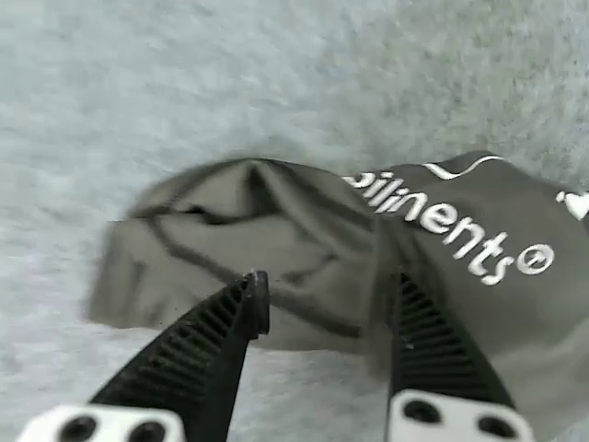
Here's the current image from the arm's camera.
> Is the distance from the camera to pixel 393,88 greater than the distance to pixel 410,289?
Yes.
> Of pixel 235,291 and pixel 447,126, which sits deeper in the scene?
Pixel 447,126.
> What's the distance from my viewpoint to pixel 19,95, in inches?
7.1 inches.
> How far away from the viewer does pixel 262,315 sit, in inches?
4.8 inches.
